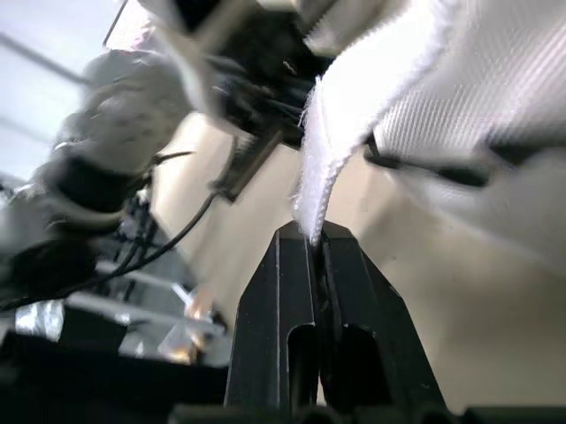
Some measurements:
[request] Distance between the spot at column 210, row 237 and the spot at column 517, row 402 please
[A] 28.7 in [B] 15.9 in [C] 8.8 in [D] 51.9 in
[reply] C
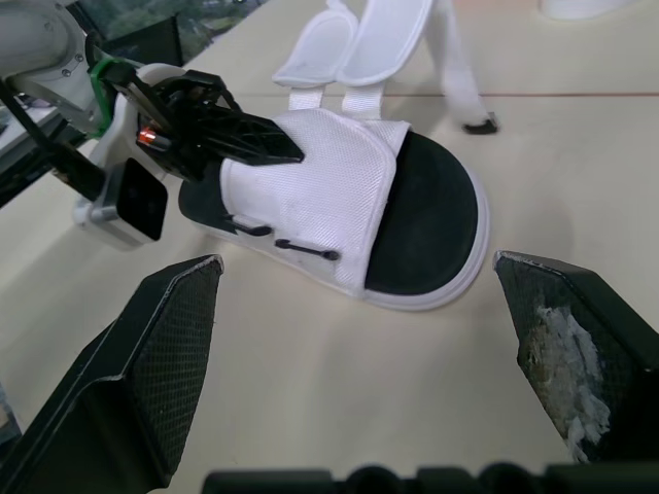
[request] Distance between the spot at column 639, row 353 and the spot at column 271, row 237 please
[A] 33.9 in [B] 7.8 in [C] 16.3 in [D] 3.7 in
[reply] B
